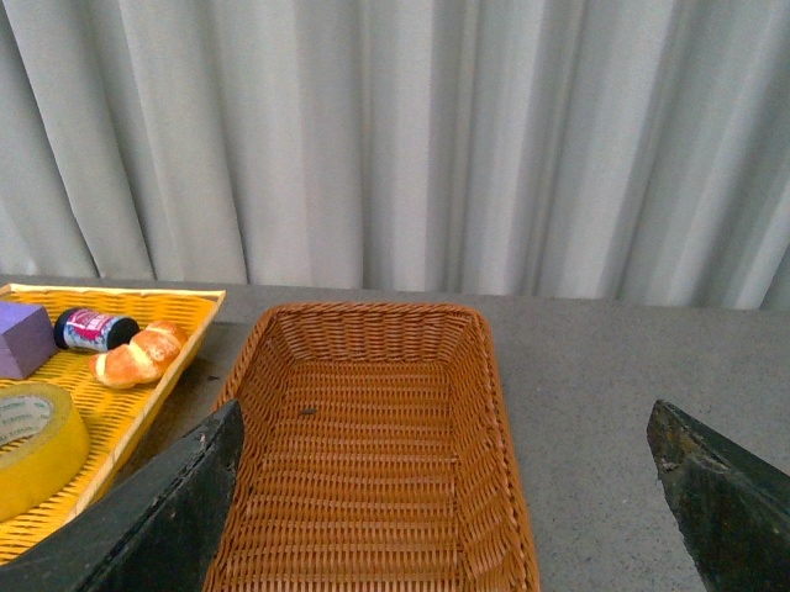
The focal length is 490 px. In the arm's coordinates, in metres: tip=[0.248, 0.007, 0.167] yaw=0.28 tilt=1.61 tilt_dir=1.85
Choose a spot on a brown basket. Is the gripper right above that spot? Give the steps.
Brown basket: pixel (379, 484)
Going straight down, the gripper lands: below the picture
Gap right in the picture: about -0.026 m
Gap up in the picture: about 0.209 m
Picture right, in the arm's axes = (cos(yaw), sin(yaw)) = (cos(0.28), sin(0.28)) = (0.961, 0.276)
Picture up, in the arm's axes = (-sin(yaw), cos(yaw)) = (-0.276, 0.961)
Move = gap right * picture right + gap up * picture up = -0.026 * (0.961, 0.276) + 0.209 * (-0.276, 0.961) = (-0.083, 0.194) m
Goal = tip + move = (0.248, 0.007) + (-0.083, 0.194) = (0.165, 0.201) m
Distance to move = sqrt((-0.083)^2 + 0.194^2) = 0.211 m
Lined up (within 0.02 m)? 0.211 >= 0.02, so no
